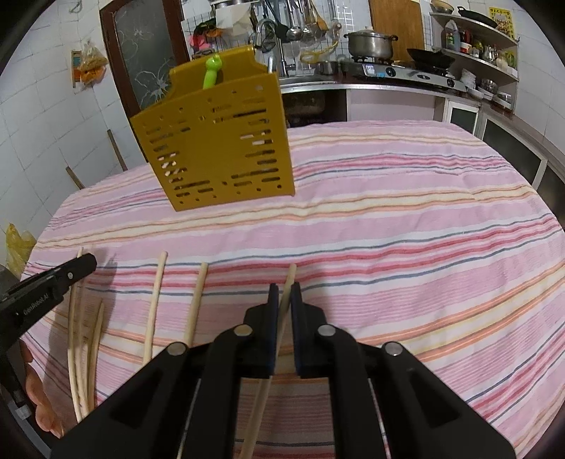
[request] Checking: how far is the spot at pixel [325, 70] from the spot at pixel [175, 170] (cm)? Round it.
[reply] My estimate is 130 centimeters.
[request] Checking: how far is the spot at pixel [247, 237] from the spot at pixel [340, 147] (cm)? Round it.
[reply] My estimate is 19 centimeters.
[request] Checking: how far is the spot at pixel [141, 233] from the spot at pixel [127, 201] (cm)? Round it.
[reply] My estimate is 11 centimeters.
